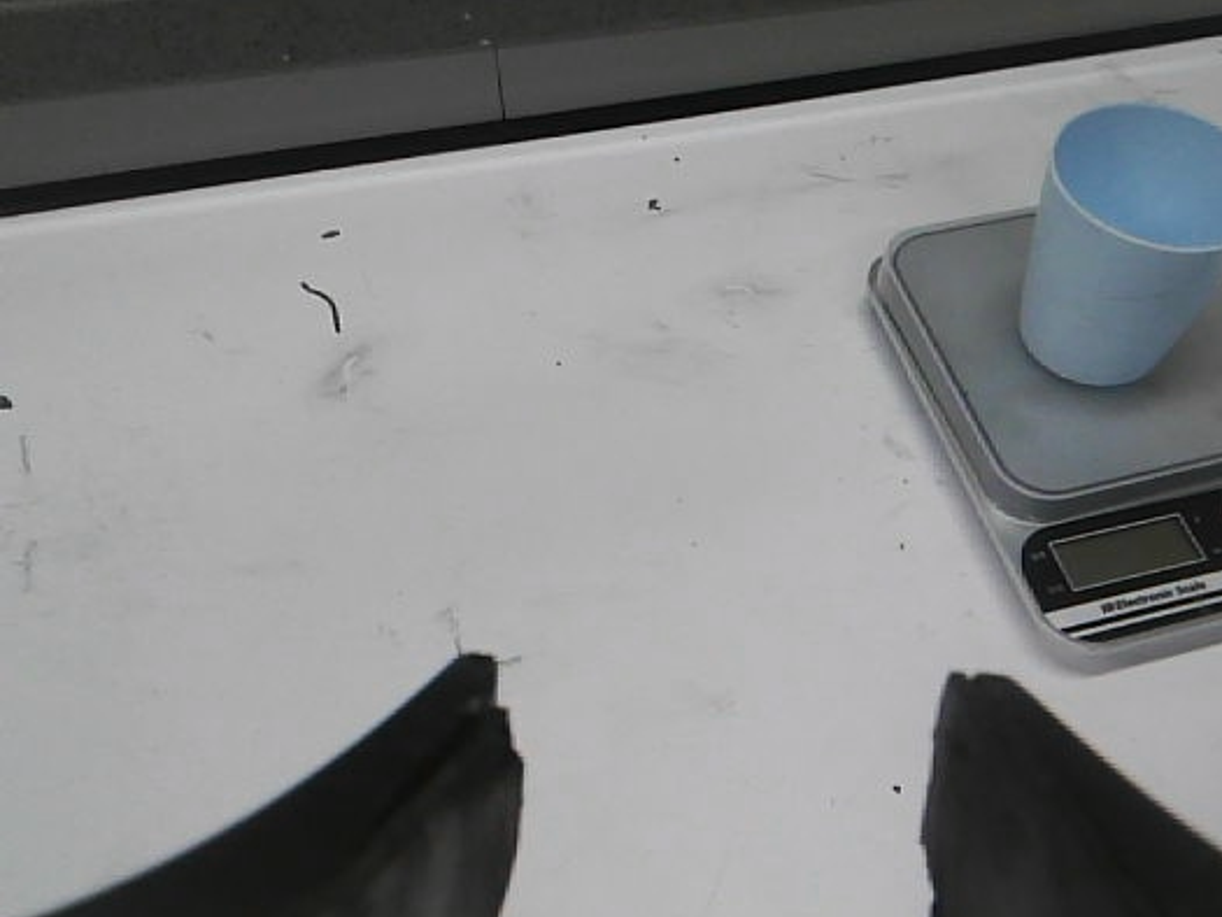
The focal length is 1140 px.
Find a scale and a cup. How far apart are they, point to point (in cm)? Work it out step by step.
Scale: at (1171, 510), depth ≈ 42.7 cm
Cup: at (1155, 196), depth ≈ 42.6 cm
Difference in the image plane ≈ 11.7 cm
Depth difference = 42.7 − 42.6 = 0.1 cm
Distance = √(difference in the image plane² + depth difference²) = √(11.7² + 0.1²) = 11.7 cm
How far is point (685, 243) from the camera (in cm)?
53.1
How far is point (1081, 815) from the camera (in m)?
0.088
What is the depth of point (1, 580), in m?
0.407
